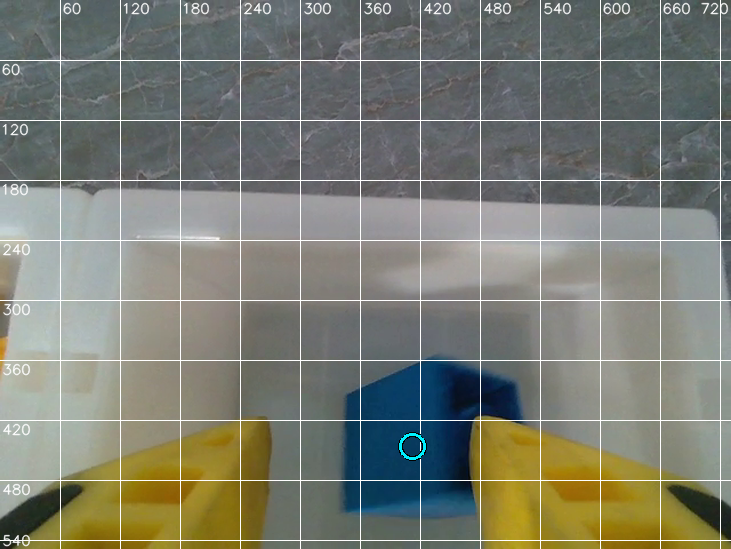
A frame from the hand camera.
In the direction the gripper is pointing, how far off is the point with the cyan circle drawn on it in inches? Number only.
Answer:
0.5
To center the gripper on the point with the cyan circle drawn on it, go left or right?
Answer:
right
